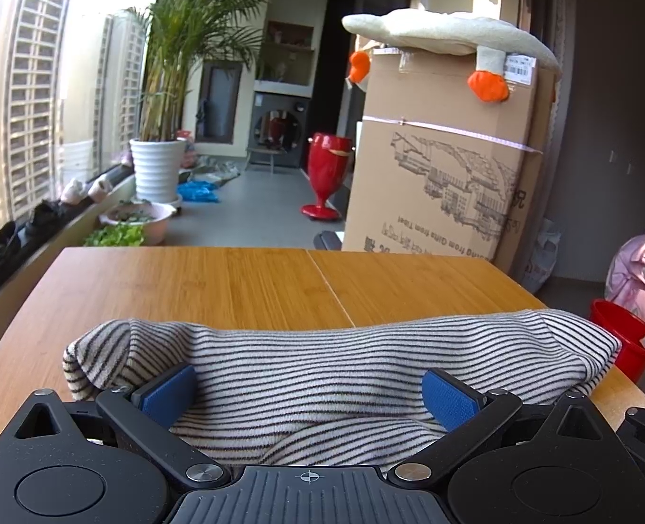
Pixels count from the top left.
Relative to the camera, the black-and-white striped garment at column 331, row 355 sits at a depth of 147 millimetres.
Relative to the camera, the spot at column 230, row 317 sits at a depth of 253 millimetres.
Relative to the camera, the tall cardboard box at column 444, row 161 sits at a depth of 768 millimetres.
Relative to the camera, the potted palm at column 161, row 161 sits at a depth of 1701 millimetres.
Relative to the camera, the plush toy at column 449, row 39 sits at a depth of 597 millimetres.
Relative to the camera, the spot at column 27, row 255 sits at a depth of 822 millimetres.
